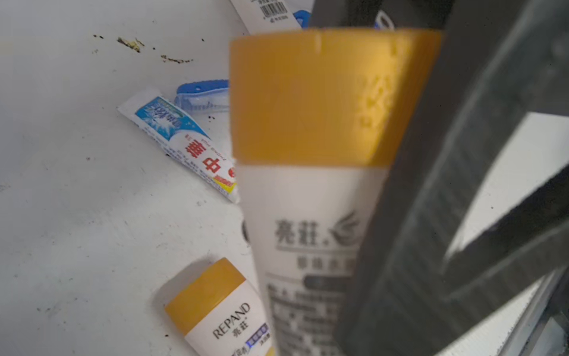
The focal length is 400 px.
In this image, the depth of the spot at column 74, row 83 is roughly 26.7 centimeters.
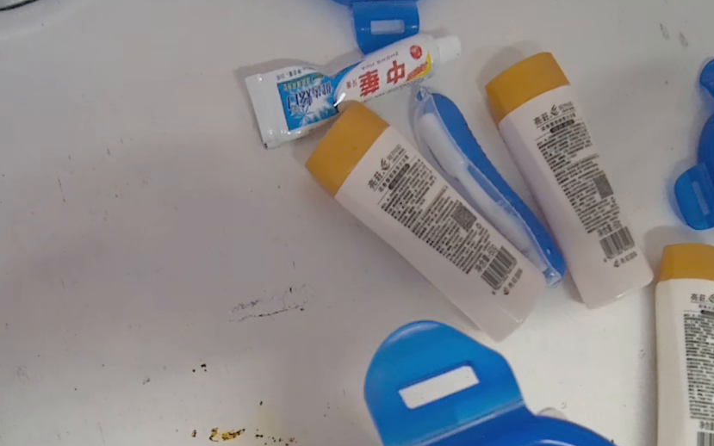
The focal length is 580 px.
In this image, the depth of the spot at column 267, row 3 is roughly 30.9 centimeters.
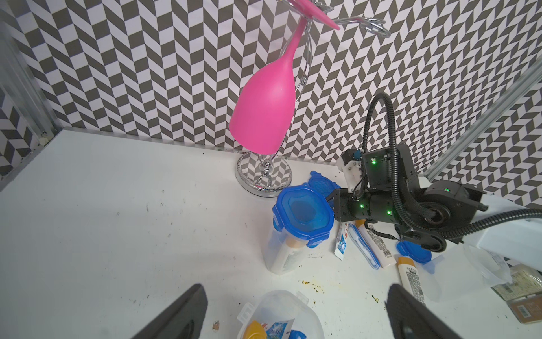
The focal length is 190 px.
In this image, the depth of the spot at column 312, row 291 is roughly 34.5 centimeters.
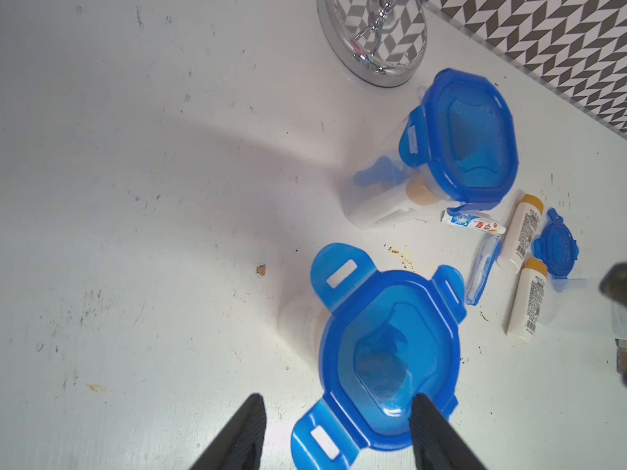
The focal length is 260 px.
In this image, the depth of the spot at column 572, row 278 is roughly 42.9 centimeters.
